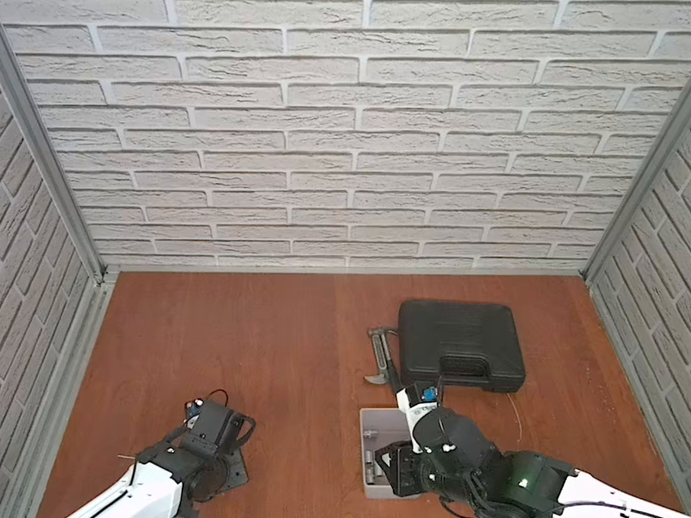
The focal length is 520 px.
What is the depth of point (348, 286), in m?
1.207
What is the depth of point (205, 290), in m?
1.203
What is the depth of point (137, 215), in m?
1.150
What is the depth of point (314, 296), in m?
1.194
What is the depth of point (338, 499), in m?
0.892
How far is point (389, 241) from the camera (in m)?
1.210
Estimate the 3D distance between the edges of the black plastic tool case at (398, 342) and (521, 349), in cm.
24.1
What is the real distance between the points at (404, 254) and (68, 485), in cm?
84.9
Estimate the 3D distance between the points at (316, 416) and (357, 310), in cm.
28.0
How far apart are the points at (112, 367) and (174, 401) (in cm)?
16.5
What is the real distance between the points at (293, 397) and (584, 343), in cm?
63.3
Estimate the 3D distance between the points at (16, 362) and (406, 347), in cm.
73.3
